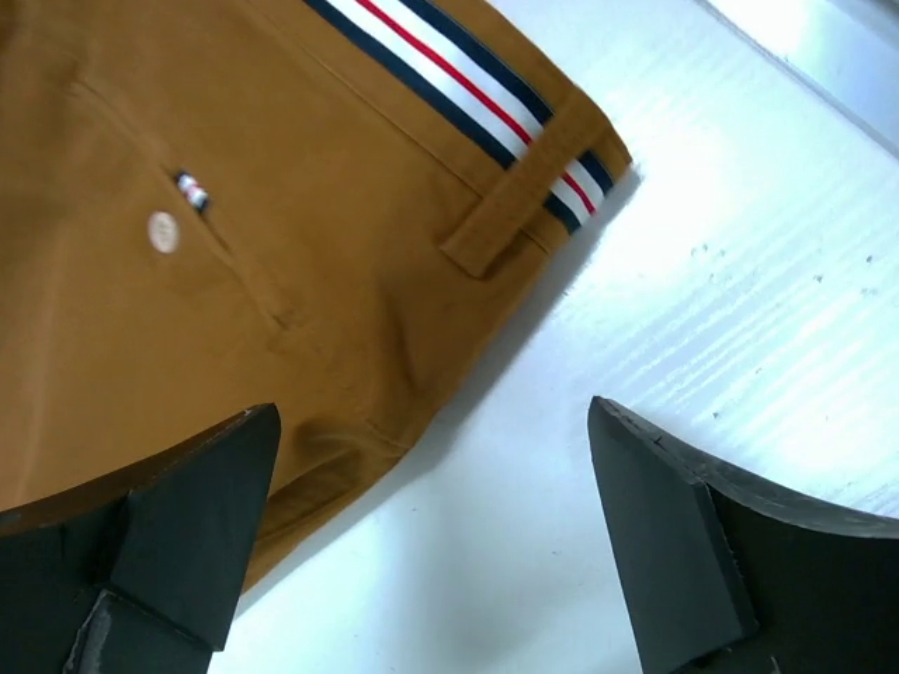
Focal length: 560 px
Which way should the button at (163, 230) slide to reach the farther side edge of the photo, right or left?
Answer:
Right
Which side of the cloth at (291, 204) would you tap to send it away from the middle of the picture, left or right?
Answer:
Right
